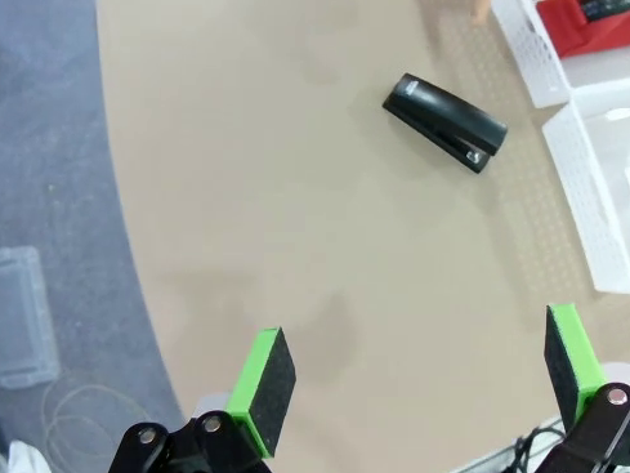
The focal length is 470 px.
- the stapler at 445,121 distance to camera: 42.2 cm.
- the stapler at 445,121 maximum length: 11.1 cm.
